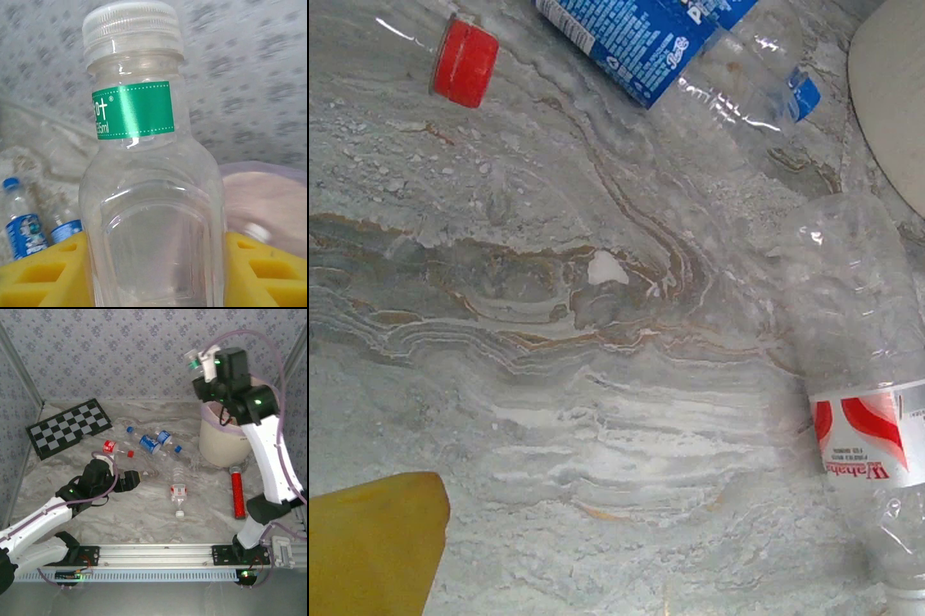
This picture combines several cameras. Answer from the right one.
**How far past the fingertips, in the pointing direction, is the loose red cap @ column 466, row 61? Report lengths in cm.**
14.1 cm

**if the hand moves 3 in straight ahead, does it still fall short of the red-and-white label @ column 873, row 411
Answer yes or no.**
yes

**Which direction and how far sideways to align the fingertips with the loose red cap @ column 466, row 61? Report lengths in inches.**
3.4 in to the left

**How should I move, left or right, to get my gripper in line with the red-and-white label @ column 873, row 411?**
right

